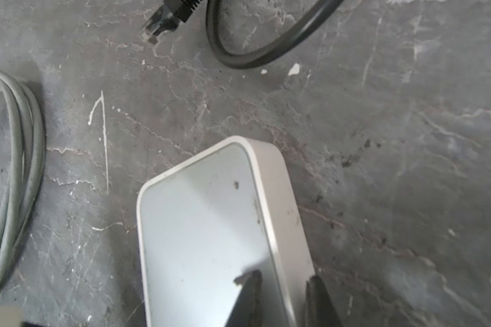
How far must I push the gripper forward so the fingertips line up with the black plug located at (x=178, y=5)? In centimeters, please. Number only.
9.6

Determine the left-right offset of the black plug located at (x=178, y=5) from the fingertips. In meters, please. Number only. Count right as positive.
-0.052

